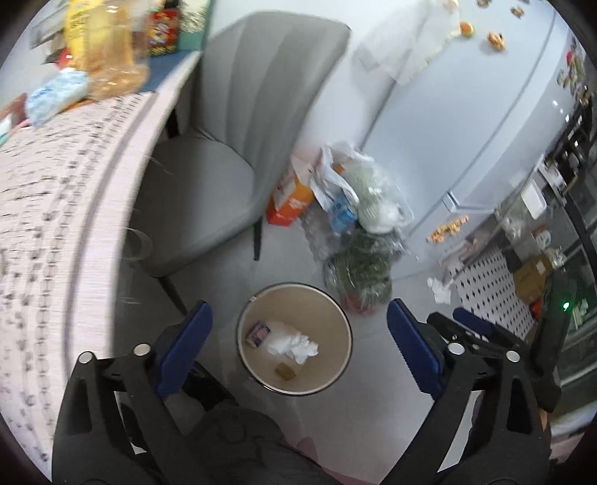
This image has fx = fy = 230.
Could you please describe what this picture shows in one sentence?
A wide-angle view of a room shows two dark gripper arms with blue pads, a patterned tablecloth, a grey chair and plastic bags on a grey floor.
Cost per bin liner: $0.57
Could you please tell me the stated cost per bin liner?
$0.57
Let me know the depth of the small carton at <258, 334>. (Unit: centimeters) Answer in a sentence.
The distance between the camera and the small carton at <258, 334> comes out to 60.9 centimeters.
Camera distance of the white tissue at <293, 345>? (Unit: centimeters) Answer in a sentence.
Along the camera's viewing axis, the white tissue at <293, 345> is 61.5 centimeters out.
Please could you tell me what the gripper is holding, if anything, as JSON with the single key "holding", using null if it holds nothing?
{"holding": null}
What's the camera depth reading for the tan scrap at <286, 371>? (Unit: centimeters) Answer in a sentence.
Along the camera's viewing axis, the tan scrap at <286, 371> is 57.5 centimeters out.
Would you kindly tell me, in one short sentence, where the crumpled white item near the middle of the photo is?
The crumpled white item is in the round bin.
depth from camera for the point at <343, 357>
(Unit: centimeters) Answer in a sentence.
The estimated depth of the point at <343, 357> from the camera is 43.9 centimeters.
